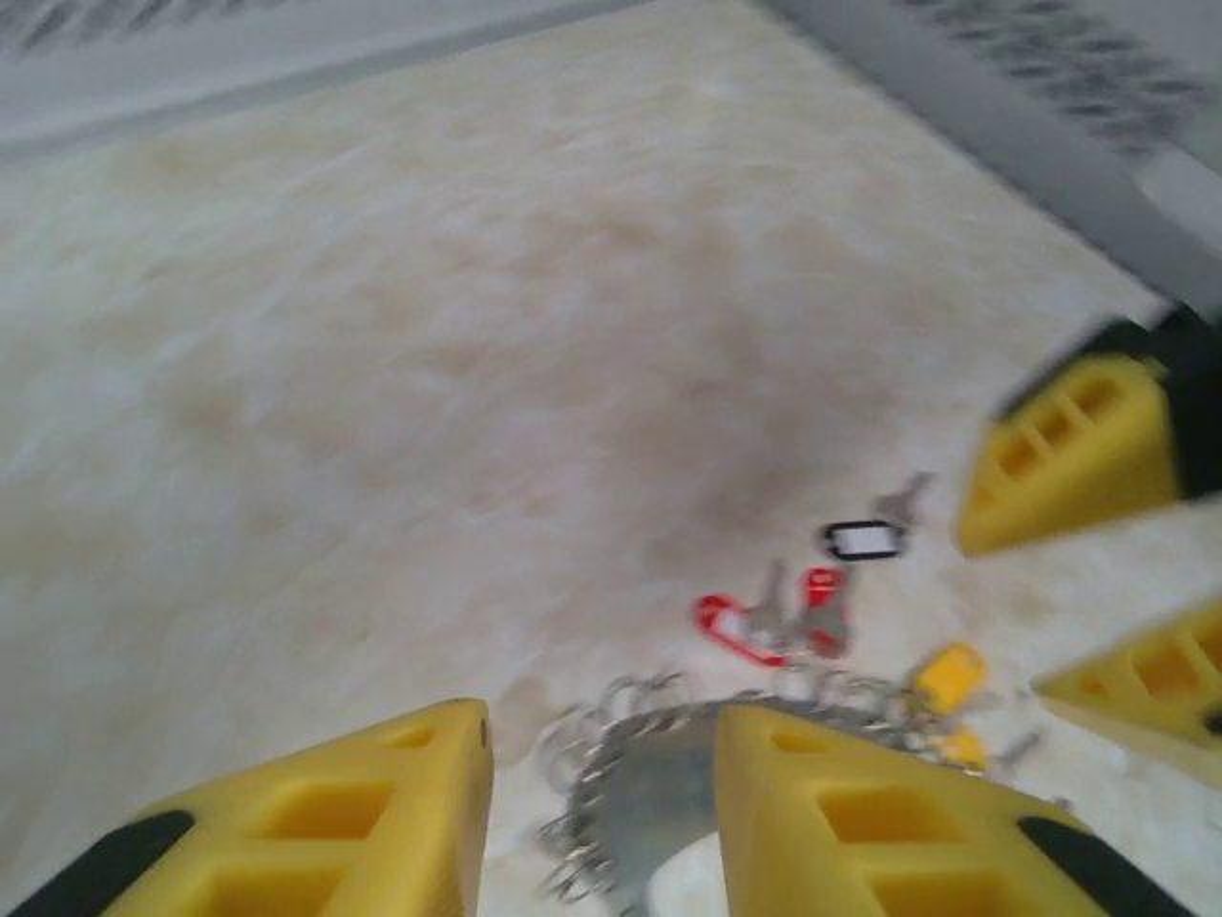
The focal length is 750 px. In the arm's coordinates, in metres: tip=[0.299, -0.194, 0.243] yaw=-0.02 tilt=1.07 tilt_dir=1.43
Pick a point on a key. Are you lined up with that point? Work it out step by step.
Key: pixel (898, 507)
Spot straight below the gripper: (467, 897)
Gap right in the picture ≈ 0.218 m
Gap up in the picture ≈ 0.196 m
Picture right, in the arm's axes = (cos(yaw), sin(yaw)) = (cos(-0.02), sin(-0.02)) = (1.000, -0.020)
Picture up, in the arm's axes = (-sin(yaw), cos(yaw)) = (0.020, 1.000)
Move = gap right × picture right + gap up × picture up = 0.218 × (1.000, -0.020) + 0.196 × (0.020, 1.000) = (0.222, 0.192) m
Goal = tip + move = (0.299, -0.194) + (0.222, 0.192) = (0.521, -0.002) m
Distance to move = √(0.222² + 0.192²) = 0.294 m
Lined up (within 0.02 m)? 0.294 ≥ 0.02, so no
